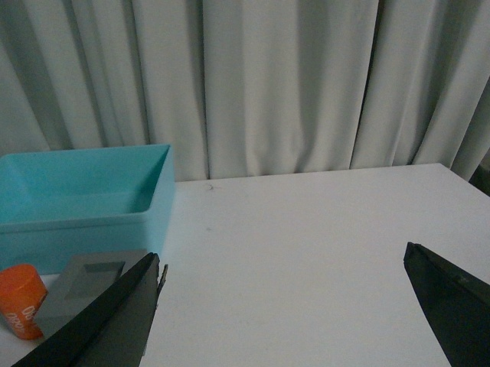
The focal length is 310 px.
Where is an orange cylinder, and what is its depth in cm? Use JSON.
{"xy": [21, 300], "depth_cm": 33.7}
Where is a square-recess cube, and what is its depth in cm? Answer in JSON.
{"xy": [88, 279], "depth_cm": 35.9}
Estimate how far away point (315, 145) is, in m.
0.67
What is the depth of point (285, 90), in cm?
60.5
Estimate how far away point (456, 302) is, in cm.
7.8
